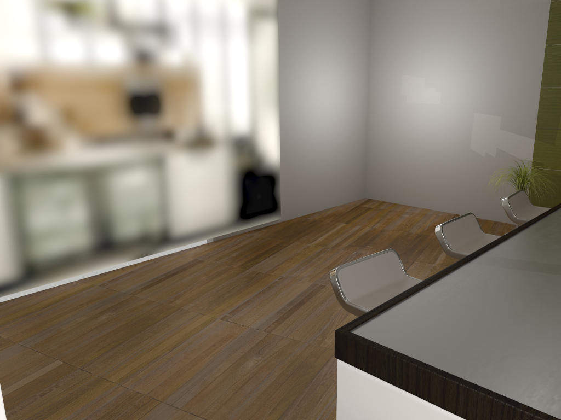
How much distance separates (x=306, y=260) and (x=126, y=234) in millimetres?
1619

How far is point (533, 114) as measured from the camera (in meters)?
5.12

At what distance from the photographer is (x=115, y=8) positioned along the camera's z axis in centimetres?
388

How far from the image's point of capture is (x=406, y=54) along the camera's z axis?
6.02 metres

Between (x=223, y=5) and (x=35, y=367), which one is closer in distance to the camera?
(x=35, y=367)

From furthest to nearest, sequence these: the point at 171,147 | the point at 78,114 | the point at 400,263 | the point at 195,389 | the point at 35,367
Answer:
1. the point at 171,147
2. the point at 78,114
3. the point at 35,367
4. the point at 195,389
5. the point at 400,263

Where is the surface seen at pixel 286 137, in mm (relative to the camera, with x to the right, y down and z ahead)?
(66, -827, 5532)

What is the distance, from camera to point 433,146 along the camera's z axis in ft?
19.6

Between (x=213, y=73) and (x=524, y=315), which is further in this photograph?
(x=213, y=73)

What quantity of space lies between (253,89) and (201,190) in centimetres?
120

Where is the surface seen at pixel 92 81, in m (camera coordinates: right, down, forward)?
(-1.49, -1.02, 3.85)

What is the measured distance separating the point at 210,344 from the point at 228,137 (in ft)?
8.10

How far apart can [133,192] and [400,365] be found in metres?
3.82

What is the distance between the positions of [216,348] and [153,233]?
182 centimetres

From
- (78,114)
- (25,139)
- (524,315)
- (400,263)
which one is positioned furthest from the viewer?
(78,114)

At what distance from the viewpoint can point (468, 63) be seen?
551cm

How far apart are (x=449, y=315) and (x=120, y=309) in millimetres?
3029

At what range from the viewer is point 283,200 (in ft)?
18.6

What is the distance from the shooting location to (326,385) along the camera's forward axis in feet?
8.48

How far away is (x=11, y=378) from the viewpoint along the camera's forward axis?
106 inches

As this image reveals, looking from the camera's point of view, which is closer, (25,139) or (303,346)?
(303,346)

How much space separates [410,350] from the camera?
785 mm

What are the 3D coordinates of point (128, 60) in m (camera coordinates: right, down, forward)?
(-1.26, -1.24, 4.03)
